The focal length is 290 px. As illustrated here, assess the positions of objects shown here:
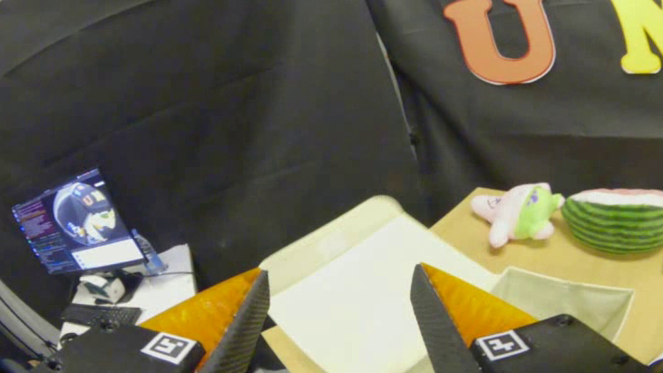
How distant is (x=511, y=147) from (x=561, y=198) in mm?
296

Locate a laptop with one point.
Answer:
[79,223]

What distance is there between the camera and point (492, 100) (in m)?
0.697

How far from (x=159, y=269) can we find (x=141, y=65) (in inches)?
30.40

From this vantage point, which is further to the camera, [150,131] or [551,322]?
[150,131]

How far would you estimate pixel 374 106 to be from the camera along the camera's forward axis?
0.916 meters

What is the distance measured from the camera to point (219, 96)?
2.591 feet

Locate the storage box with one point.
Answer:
(376, 298)

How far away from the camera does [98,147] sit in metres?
0.703

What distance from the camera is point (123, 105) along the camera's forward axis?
69.6 cm

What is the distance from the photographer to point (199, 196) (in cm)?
88.1

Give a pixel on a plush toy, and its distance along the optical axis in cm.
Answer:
(518, 211), 53.2 cm

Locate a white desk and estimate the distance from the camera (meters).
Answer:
[168, 283], 0.793 meters

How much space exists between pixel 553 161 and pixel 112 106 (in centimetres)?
130.6

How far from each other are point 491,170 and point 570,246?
41.3 centimetres

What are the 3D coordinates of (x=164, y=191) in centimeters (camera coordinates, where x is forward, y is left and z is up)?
(83.3, 53.6, -3.4)

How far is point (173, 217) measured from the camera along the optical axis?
875 mm

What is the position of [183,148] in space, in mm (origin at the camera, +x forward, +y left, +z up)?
(810, 455, 123)

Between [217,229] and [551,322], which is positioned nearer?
[551,322]

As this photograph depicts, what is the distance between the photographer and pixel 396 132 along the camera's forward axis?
96.6 cm

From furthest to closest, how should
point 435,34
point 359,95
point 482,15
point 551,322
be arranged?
point 359,95
point 435,34
point 482,15
point 551,322
